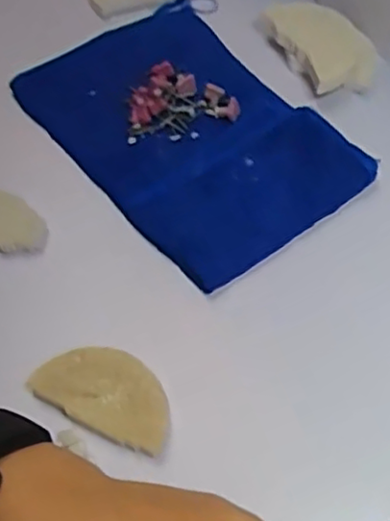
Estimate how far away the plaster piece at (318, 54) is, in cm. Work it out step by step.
Opposite edges: (283, 3), (364, 91)
Real span ~ 8.2 cm
Span in pixels = sqrt((364 - 283)**2 + (91 - 3)**2) = 120 px
Focal length ~ 650 px
Depth = focal length * real span / span in pixels = 650 * 8.2 / 120 = 44.4 cm
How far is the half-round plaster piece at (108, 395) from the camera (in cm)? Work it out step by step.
Opposite edges: (31, 373), (168, 442)
Real span ~ 7.9 cm
Span in pixels = sqrt((168 - 31)**2 + (442 - 373)**2) = 153 px
Depth = focal length * real span / span in pixels = 650 * 7.9 / 153 = 33.6 cm
